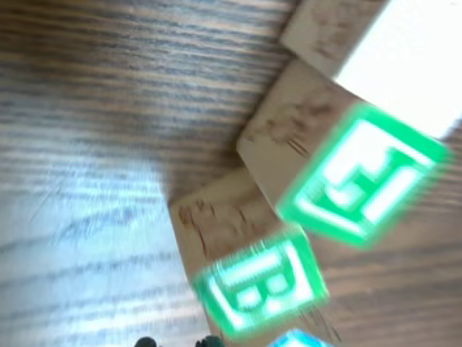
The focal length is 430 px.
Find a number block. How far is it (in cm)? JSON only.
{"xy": [251, 265], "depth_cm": 10.1}
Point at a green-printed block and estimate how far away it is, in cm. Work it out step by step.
Position in the image: (377, 161)
Opposite edges: (322, 233), (405, 126)
Size in pixels = sqrt((405 - 322)**2 + (233 - 126)**2) = 135 px
Physical size ~ 2.8 cm
Depth = focal length * physical size / size in pixels = 430 * 2.8 / 135 = 8.9 cm
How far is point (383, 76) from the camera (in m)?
0.077
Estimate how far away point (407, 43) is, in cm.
7.4
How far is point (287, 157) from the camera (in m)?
0.094
